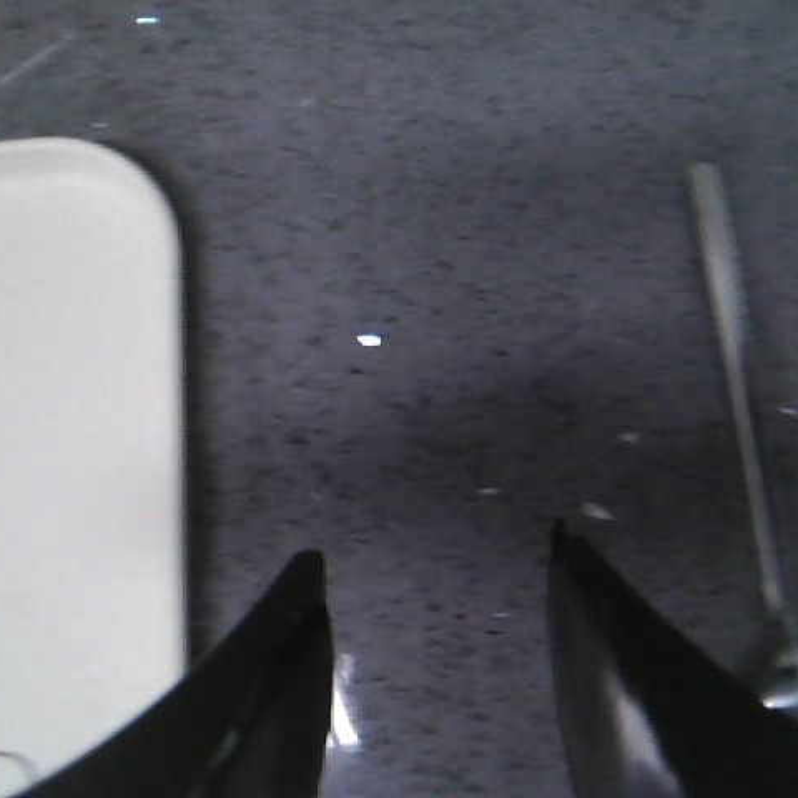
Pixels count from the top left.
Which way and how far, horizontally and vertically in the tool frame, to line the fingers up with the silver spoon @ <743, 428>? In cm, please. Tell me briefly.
It's 8.5 cm right and 2.2 cm down.

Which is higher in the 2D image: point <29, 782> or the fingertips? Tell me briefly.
In the 2D image, the fingertips appear higher than point <29, 782>.

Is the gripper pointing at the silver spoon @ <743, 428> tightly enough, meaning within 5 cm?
no

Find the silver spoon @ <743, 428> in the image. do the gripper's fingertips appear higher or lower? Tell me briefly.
In the image, the gripper's fingertips appear lower than the silver spoon @ <743, 428>.

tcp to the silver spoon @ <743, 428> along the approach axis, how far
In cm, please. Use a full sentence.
Depth-wise, along the approach, the silver spoon @ <743, 428> lies in front of the fingers by 11.3 cm.

